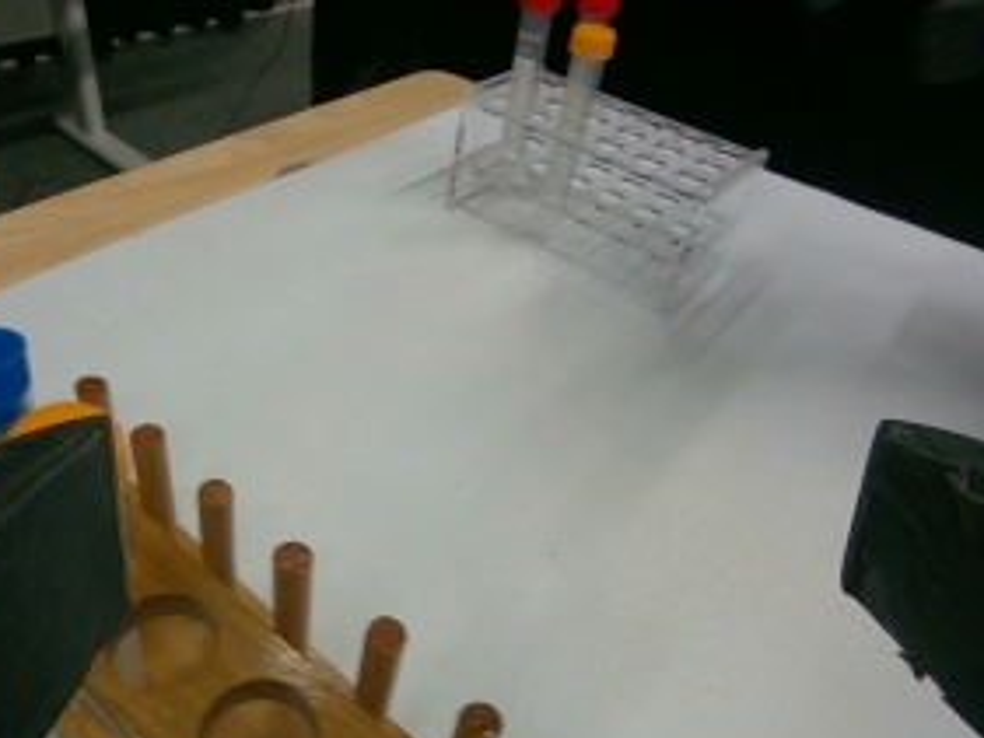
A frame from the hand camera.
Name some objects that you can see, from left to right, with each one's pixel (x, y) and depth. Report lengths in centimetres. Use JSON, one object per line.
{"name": "red-capped test tube", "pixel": [527, 68], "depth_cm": 43.3}
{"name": "blue-capped test tube", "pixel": [593, 43], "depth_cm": 37.8}
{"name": "clear plastic tube rack", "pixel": [653, 201], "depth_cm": 38.7}

